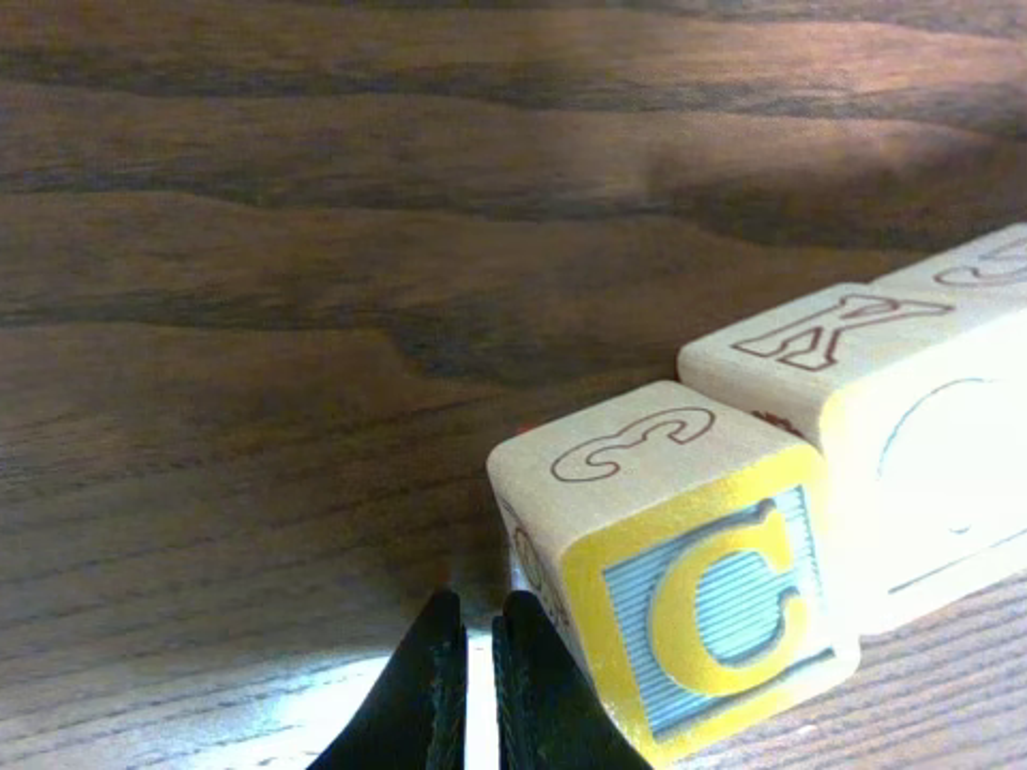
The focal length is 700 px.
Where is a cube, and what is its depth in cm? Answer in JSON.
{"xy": [662, 495], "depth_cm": 6.9}
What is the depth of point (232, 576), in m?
0.091
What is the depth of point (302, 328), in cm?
8.6
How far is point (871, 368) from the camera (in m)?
0.072
